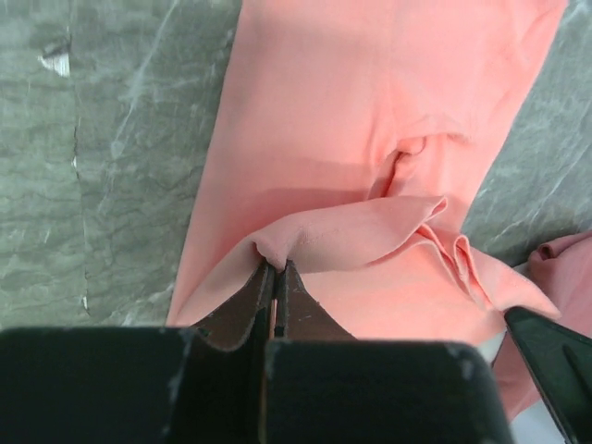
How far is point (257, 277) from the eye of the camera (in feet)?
0.395

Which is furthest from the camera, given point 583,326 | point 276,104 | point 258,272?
point 583,326

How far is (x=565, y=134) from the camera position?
13.76 inches

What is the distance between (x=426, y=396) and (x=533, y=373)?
256mm

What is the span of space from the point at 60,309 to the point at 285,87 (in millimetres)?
147

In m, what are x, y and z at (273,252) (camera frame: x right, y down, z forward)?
(-0.008, 0.011, 0.138)

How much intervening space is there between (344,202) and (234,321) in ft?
0.497

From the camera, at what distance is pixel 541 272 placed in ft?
1.184

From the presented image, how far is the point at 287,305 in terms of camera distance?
9.5 cm

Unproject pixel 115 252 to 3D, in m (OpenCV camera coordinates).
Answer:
(-0.083, 0.013, 0.166)

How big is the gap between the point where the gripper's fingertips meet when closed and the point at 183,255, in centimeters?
6.2

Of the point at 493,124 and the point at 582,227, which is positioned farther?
the point at 582,227

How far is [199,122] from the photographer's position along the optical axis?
0.535 ft

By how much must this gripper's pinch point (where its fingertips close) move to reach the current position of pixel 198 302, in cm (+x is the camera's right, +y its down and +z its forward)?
(-4.2, 2.1, 3.0)

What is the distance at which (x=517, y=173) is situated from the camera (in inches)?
12.98

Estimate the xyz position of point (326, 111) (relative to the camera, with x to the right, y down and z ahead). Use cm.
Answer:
(1.7, -6.0, 19.2)

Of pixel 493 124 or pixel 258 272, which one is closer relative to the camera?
pixel 258 272

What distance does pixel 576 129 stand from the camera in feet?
1.171

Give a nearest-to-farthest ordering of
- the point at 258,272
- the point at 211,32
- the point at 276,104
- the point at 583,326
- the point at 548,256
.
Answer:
the point at 258,272 → the point at 211,32 → the point at 276,104 → the point at 548,256 → the point at 583,326

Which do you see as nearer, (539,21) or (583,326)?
(539,21)

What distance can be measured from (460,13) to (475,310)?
0.184 meters

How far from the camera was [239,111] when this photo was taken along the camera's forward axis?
0.556 ft

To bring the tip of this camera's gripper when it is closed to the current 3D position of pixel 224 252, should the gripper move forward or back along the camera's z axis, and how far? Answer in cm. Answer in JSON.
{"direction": "forward", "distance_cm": 4.4}

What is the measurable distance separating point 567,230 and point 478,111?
1.017 feet

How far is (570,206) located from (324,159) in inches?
14.99

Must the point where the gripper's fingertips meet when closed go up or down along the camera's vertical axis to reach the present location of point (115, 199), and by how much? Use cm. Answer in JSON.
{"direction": "up", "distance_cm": 2.9}

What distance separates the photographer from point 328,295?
8.51 inches
